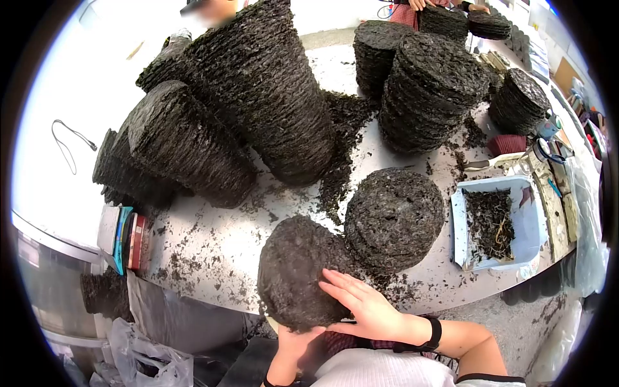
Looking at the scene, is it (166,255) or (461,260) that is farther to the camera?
(166,255)

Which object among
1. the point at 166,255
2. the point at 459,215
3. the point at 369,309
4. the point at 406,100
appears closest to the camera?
the point at 369,309

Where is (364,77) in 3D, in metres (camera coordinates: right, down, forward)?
(0.170, -0.401, 0.560)

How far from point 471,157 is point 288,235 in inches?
23.42

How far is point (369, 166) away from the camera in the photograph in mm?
542

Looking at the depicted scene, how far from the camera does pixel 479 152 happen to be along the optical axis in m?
0.47

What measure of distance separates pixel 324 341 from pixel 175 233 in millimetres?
633

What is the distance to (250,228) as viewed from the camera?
1.804ft

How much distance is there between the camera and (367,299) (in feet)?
0.88

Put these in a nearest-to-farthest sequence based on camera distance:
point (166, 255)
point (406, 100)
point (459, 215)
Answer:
1. point (406, 100)
2. point (459, 215)
3. point (166, 255)

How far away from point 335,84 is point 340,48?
1.058 feet

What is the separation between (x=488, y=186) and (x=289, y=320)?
1.898 ft

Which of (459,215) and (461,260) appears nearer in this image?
(461,260)

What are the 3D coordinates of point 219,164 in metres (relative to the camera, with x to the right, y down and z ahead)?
(-0.234, -0.080, 0.446)

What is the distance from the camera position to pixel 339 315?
287mm

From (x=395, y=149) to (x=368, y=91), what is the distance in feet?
0.82

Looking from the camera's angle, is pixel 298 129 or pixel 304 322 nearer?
pixel 304 322

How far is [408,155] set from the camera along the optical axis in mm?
521

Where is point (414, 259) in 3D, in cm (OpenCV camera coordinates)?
(20.9, 13.0, 35.8)

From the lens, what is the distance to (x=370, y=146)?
567mm

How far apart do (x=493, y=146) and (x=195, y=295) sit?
110.5 cm

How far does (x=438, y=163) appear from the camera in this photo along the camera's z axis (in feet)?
1.62

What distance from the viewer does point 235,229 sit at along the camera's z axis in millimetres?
559
